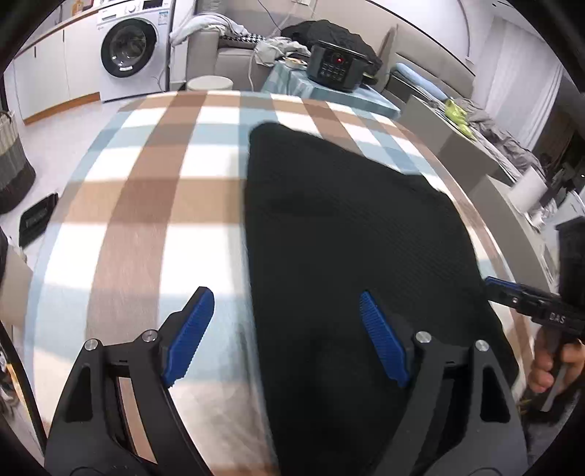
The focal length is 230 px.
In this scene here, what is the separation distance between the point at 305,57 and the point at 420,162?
132.6 cm

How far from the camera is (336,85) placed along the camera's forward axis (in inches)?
37.39

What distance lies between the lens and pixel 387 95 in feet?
7.379

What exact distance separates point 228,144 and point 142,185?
13.4 cm

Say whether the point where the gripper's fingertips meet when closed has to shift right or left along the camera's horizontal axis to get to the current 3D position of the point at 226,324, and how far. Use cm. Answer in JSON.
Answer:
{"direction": "left", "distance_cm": 4.4}

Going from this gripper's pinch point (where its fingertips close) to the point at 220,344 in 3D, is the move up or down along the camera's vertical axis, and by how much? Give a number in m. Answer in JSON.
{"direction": "down", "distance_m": 0.047}

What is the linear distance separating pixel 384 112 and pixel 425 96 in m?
1.415

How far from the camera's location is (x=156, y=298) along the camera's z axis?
0.156 metres

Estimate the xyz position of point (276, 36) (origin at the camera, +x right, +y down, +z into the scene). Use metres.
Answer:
(-0.070, -1.709, 1.439)

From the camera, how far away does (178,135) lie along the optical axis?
290mm

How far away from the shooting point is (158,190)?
0.222 metres

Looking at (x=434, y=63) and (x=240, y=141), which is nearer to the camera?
(x=240, y=141)

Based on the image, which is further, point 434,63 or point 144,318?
point 434,63

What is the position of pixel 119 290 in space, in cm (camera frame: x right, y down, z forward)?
(-13.8, 4.8, 14.9)

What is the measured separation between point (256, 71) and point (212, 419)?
1739mm

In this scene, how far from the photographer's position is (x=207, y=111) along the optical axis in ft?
1.146

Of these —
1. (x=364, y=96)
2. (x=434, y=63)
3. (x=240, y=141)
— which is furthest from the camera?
(x=434, y=63)

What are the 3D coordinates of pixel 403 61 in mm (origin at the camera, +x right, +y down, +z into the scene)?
(1518, -2199, 2007)

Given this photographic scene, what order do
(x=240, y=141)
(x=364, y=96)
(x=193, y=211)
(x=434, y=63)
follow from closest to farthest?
(x=193, y=211) < (x=240, y=141) < (x=364, y=96) < (x=434, y=63)

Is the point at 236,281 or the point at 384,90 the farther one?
the point at 384,90

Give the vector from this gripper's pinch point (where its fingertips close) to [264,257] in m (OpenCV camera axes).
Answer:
(-0.016, -0.016, 0.051)

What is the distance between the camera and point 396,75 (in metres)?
2.070

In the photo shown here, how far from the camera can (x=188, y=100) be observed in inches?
14.62

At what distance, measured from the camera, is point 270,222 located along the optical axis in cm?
20.2

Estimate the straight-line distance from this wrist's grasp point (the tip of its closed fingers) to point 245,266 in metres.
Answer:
0.073

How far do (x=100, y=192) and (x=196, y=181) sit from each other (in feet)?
0.405

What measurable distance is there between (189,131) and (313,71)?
950 millimetres
